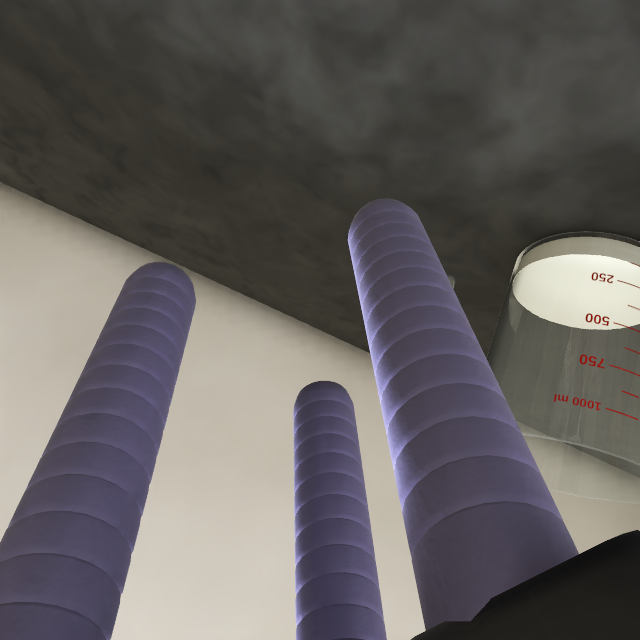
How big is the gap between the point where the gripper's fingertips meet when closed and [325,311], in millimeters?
457

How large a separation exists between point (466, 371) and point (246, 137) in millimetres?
344

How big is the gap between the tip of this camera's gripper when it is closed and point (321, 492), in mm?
48

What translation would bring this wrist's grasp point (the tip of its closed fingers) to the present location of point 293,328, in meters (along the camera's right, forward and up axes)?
(-0.024, 0.505, -0.014)

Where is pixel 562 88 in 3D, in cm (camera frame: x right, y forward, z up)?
(12.0, 26.9, 11.5)

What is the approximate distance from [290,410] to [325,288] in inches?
6.12

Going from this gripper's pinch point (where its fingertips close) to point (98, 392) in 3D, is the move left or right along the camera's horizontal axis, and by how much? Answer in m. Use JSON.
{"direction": "left", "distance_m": 0.028}

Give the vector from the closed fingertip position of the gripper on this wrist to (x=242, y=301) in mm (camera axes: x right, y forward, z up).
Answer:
(-83, 493, 17)

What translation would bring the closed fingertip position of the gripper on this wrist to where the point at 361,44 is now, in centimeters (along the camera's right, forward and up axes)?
(2.9, 14.3, 13.9)

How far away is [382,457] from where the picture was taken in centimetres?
63.8

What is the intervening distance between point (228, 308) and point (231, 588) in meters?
0.294

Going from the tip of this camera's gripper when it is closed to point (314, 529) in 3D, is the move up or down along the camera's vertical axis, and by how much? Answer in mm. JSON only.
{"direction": "down", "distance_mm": 48}

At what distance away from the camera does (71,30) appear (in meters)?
0.343

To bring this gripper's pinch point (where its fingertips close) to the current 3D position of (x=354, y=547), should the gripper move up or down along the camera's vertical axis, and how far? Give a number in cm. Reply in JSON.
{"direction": "down", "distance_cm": 5.0}

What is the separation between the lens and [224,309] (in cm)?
62.4

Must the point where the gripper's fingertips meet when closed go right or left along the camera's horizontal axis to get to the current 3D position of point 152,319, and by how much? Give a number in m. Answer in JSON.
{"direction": "left", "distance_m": 0.025}

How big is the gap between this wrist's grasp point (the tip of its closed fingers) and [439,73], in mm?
203

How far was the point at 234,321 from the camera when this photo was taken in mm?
624

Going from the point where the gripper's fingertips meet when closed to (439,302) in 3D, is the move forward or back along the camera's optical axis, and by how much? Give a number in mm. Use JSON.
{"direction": "back", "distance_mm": 56}

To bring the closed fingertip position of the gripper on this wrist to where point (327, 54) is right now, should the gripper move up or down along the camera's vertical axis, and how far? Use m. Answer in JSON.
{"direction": "up", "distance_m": 0.140}
